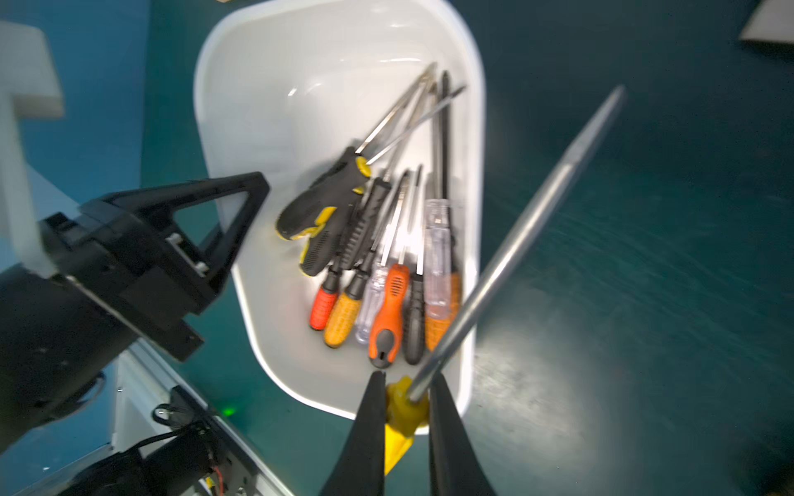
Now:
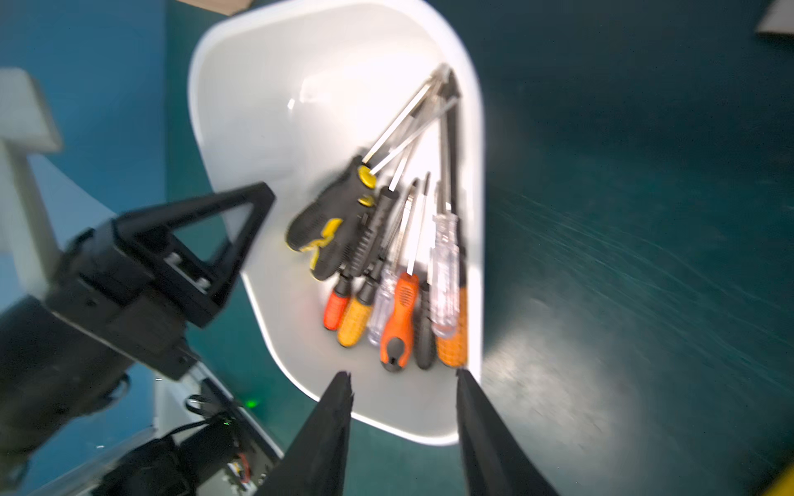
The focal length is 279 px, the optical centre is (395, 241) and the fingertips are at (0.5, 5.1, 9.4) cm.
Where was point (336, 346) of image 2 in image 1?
[322, 347]
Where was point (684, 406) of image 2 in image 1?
[681, 390]
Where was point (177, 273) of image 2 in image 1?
[177, 253]
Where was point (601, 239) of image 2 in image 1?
[600, 228]
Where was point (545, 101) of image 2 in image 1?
[547, 94]
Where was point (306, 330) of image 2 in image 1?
[291, 330]
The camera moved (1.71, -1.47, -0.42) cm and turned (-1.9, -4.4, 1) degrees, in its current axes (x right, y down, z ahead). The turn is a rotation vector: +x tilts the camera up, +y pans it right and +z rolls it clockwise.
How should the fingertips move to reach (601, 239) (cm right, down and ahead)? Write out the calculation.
Match in image 1: (600, 228)
Lens distortion: small
Without the rotation = (600, 228) rotated by (1.9, 4.4, -1) degrees = (635, 214)
Shift in x = 635 - 601 = 34 px
Pixels from centre = 635 - 395 = 240 px
Depth = (focal length · move right - pixels from centre · move ahead) / shift = (279 · 1.71 - 240 · (-0.42)) / 34 = (477.09 - (-100.8)) / 34 = 577.89 / 34 = 17.0 cm
Right of the camera = (x - centre x) · depth / focal length = (601 - 395) · 17.0 / 279 = 12.6 cm
Down from the camera = (y - centre y) · depth / focal length = (239 - 241) · 17.0 / 279 = -0.1 cm
From the fingertips = (right, down, depth) - fingertips = (12.6, -0.1, 17.0) - (0.5, 5.1, 9.4) = (12.1, -5.2, 7.6) cm
Between the fingers? no
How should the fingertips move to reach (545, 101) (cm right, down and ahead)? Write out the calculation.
Match in image 1: (547, 94)
Lens distortion: small
Without the rotation = (547, 94) rotated by (1.9, 4.4, -1) degrees = (576, 72)
Shift in x = 576 - 545 = 31 px
Pixels from centre = 576 - 395 = 181 px
Depth = (focal length · move right - pixels from centre · move ahead) / shift = (279 · 1.71 - 181 · (-0.42)) / 31 = (477.09 - (-76.02)) / 31 = 553.11 / 31 = 17.8 cm
Right of the camera ≈ 9.6 cm
Down from the camera ≈ -8.4 cm
From the fingertips = (right, down, depth) - fingertips = (9.6, -8.4, 17.8) - (0.5, 5.1, 9.4) = (9.1, -13.5, 8.4) cm
Between the fingers? no
